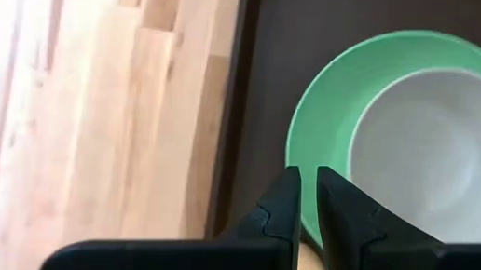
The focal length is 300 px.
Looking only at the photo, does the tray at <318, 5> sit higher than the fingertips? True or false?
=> True.
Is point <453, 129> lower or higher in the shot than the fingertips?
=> Point <453, 129> is higher in the shot.
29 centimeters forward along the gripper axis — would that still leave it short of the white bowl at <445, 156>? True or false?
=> False.
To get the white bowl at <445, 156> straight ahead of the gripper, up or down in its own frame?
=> It's down.
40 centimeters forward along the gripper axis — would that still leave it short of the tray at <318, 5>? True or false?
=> False.
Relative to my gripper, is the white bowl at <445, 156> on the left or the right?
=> I'd say right.
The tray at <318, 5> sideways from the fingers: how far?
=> That's 2.8 centimeters right.
